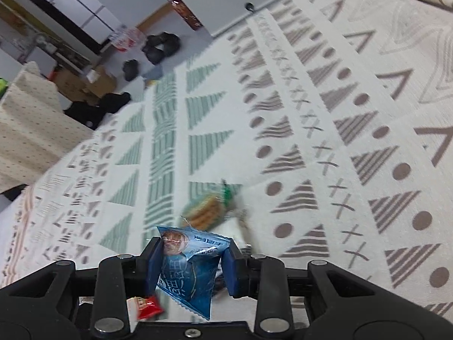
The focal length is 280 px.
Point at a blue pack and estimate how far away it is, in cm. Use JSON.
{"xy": [192, 251], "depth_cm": 12.5}
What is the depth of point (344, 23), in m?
0.28
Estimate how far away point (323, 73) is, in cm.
28.2
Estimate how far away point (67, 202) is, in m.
0.60
